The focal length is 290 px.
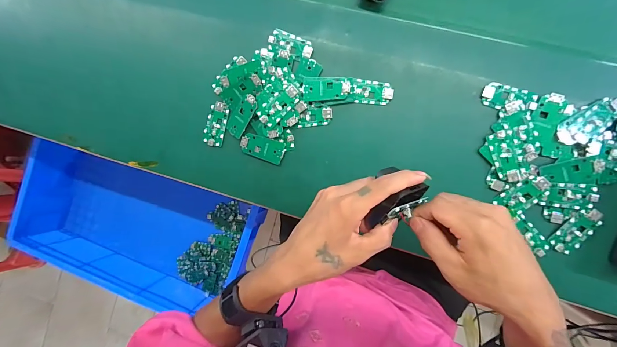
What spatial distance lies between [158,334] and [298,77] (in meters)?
0.364

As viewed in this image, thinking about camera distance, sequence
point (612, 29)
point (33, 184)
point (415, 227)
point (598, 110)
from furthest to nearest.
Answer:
point (33, 184) > point (612, 29) > point (598, 110) > point (415, 227)

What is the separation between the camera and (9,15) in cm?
49.6

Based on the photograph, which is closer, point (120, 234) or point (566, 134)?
point (566, 134)

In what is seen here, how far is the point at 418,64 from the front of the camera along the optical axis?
0.384 m

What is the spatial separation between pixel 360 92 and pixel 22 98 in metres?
0.542

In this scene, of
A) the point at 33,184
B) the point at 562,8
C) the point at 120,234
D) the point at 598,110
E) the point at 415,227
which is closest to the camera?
the point at 415,227

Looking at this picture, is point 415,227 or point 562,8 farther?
point 562,8

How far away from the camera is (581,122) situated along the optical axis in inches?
13.75

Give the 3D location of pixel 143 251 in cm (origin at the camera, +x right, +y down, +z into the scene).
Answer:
(-56.8, 27.0, 99.8)

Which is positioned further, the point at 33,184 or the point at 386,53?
the point at 33,184

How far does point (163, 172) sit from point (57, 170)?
2.121 ft

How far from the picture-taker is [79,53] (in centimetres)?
47.1

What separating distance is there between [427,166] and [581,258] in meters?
0.219

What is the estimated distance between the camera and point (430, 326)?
45.5cm

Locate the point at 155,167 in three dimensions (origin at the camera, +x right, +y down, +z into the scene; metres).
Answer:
(-0.241, -0.010, 0.459)

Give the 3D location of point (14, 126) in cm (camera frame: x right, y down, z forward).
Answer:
(-48.8, -7.8, 48.5)

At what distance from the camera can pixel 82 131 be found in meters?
0.462

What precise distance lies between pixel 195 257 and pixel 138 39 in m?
0.598

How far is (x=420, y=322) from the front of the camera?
1.479 feet

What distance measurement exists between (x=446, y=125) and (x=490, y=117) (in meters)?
0.052

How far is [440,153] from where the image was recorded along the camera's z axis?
400 millimetres

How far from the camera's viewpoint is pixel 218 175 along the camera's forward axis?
44.2 cm
